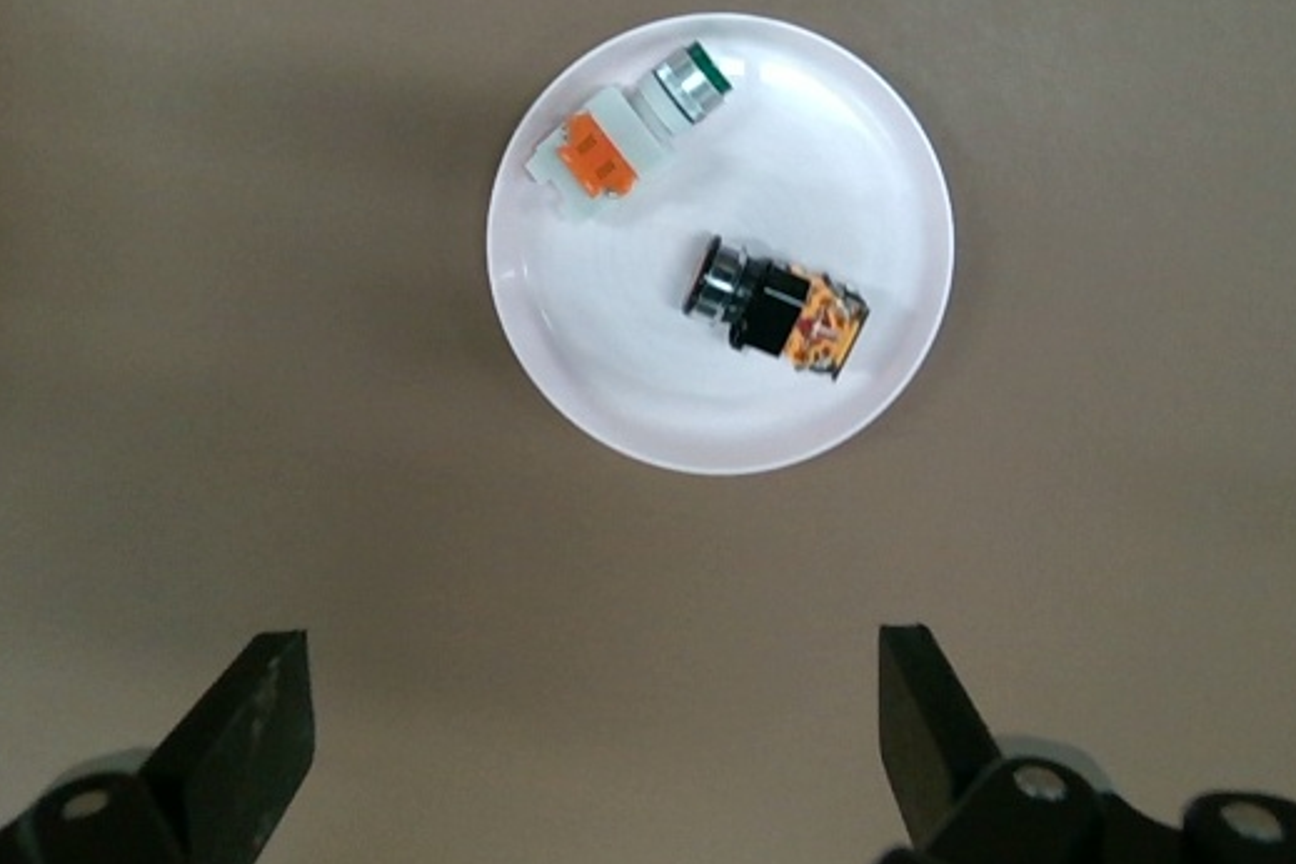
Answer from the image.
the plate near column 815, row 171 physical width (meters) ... 0.185
